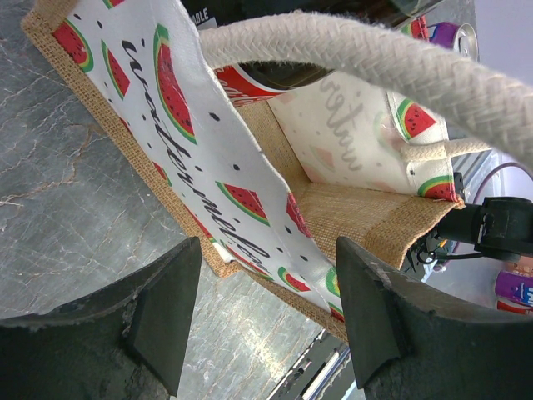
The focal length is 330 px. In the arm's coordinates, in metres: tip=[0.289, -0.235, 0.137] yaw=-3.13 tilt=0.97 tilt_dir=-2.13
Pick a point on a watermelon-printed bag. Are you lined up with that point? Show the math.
Watermelon-printed bag: at (201, 125)
Spot straight below the gripper: (166, 211)
Error right in the image ≈ -0.032 m, after correcting for the viewing angle (in raw pixels, the point is right of the landing spot)
Error up in the image ≈ 0.050 m
Image right, in the arm's axes = (cos(yaw), sin(yaw)) = (cos(-3.13), sin(-3.13)) = (-1.000, -0.012)
Image up, in the arm's axes = (-sin(yaw), cos(yaw)) = (0.012, -1.000)
Move = error right · image right + error up · image up = -0.032 · (-1.000, -0.012) + 0.050 · (0.012, -1.000) = (0.033, -0.050) m
Target = tip + move = (0.289, -0.235) + (0.033, -0.050) = (0.322, -0.285) m
Length of the move = √(0.033² + (-0.050)²) = 0.060 m
Lined up (within 0.02 m)? 0.060 ≥ 0.02, so no
